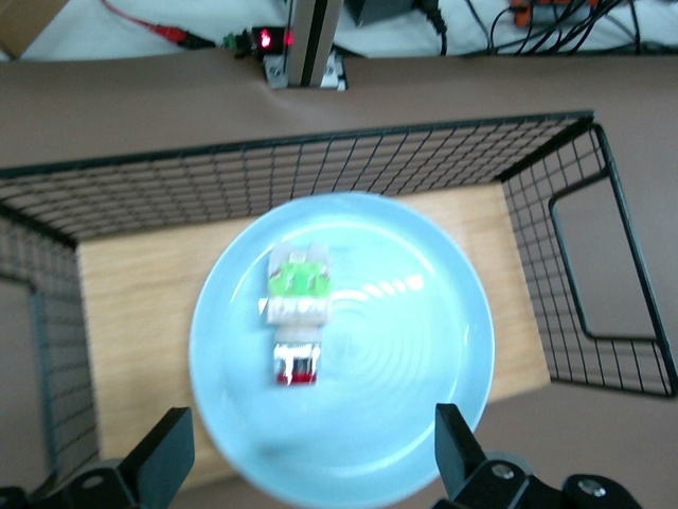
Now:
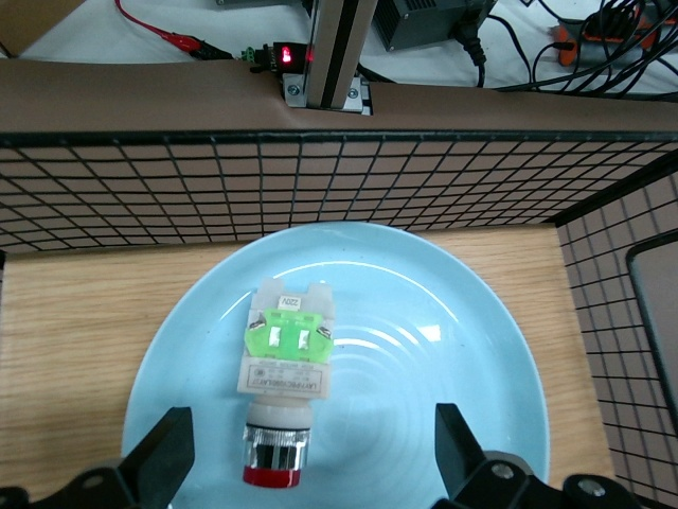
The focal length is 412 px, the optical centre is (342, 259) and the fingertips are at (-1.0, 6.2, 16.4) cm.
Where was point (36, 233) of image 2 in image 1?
[98, 222]
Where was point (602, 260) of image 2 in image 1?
[533, 208]
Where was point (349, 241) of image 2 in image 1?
[337, 208]
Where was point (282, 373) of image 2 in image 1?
[297, 307]
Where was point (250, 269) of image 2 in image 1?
[264, 235]
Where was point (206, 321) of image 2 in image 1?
[235, 277]
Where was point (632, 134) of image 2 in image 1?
[536, 116]
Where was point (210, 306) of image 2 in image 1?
[237, 265]
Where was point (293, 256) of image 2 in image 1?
[296, 222]
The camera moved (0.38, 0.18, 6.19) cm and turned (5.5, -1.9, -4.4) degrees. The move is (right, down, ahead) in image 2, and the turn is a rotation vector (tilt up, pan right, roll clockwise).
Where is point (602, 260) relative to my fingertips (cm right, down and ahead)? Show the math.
Match in image 1: (533, 208)
Lens distortion: small
Corrected for the turn = (533, 208) rotated by (-5.5, 1.9, 4.4) degrees = (551, 263)
Disparity in x = 551 − 602 = -51 px
Pixels from centre = 551 − 342 = 209 px
Depth = (focal length × move right − pixels from centre × move ahead) ÷ disparity = (412 × 0.38 − 209 × 6.19) ÷ (-51) = (156.56 − 1293.71) ÷ (-51) = -1137.15 ÷ (-51) = 22.3 cm
Right of the camera ≈ 14.3 cm
Down from the camera ≈ 0.1 cm
Offset = (right, down, depth) − fingertips = (14.3, 0.1, 22.3) − (-1.0, 6.2, 16.4) = (15.3, -6.1, 5.9) cm
Between the fingers? no
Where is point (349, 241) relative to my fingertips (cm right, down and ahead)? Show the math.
Match in image 1: (337, 208)
Lens distortion: small
Corrected for the turn = (337, 208) rotated by (-5.5, 1.9, 4.4) degrees = (353, 248)
Disparity in y = 248 − 241 = 7 px, too small to triangulate
Depth by eye ≈ 20.3 cm
Right of the camera = (x − centre x) × depth ÷ focal length = (349 − 342) × 20.3 ÷ 412 = 0.3 cm
Down from the camera = (y − centre y) × depth ÷ focal length = (241 − 259) × 20.3 ÷ 412 = -0.9 cm
Offset = (right, down, depth) − fingertips = (0.3, -0.9, 20.3) − (-1.0, 6.2, 16.4) = (1.3, -7.1, 3.9) cm
Between the fingers? no
